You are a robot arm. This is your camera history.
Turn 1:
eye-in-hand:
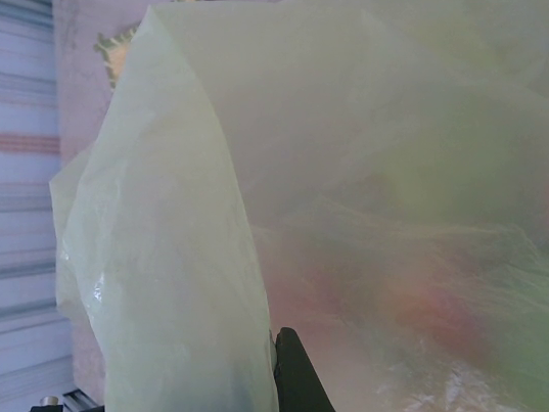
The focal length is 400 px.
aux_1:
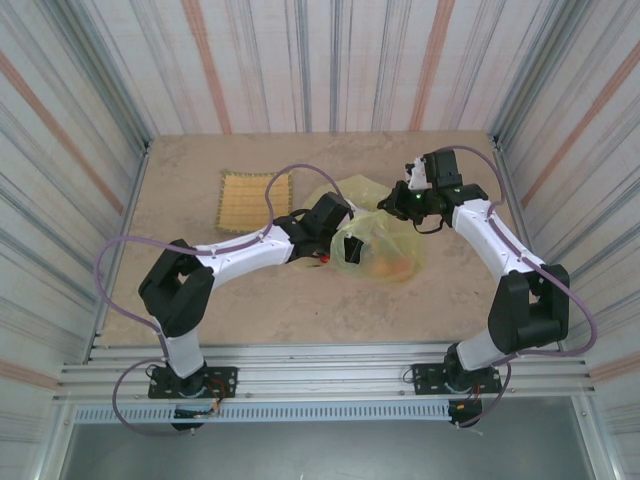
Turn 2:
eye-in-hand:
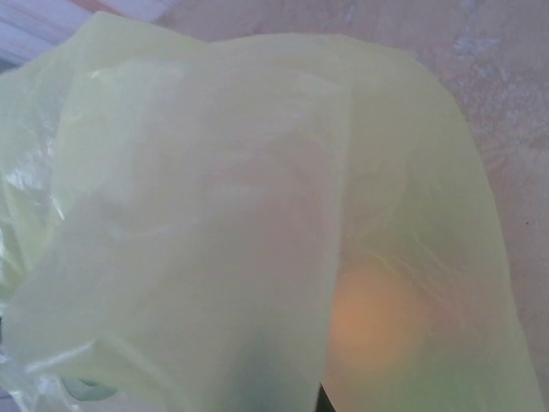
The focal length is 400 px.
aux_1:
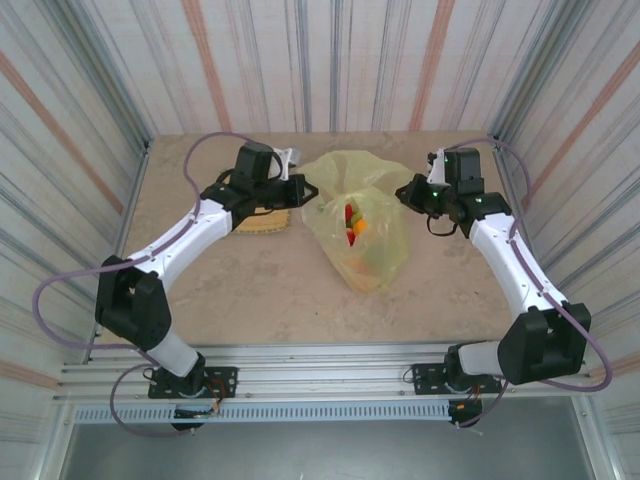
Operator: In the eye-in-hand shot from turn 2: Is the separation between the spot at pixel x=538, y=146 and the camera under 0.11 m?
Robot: No
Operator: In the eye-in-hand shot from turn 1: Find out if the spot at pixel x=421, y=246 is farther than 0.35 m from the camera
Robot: No
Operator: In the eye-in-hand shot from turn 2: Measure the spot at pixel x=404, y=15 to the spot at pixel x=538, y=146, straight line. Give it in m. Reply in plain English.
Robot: Close to 0.16 m.
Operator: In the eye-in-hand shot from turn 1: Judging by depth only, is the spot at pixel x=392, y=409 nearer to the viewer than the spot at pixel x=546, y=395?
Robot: No
